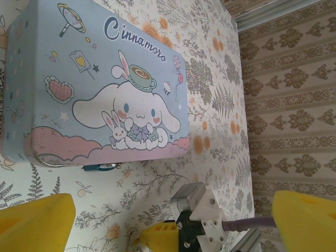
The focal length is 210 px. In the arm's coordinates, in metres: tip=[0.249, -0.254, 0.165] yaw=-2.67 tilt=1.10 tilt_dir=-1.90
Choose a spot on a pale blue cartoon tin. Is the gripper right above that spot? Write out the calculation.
Pale blue cartoon tin: at (99, 84)
Going straight down, the gripper lands at: (36, 188)
Gap right in the picture: about 0.006 m
Gap up in the picture: about 0.080 m
Picture right, in the arm's axes = (cos(yaw), sin(yaw)) = (cos(-2.67), sin(-2.67)) = (-0.891, -0.454)
Picture up, in the arm's axes = (-sin(yaw), cos(yaw)) = (0.454, -0.891)
Move = gap right * picture right + gap up * picture up = 0.006 * (-0.891, -0.454) + 0.080 * (0.454, -0.891) = (0.031, -0.074) m
Goal = tip + move = (0.249, -0.254) + (0.031, -0.074) = (0.280, -0.328) m
Length of the move = sqrt(0.031^2 + (-0.074)^2) = 0.080 m
Lined up (within 0.02 m)? 0.080 >= 0.02, so no
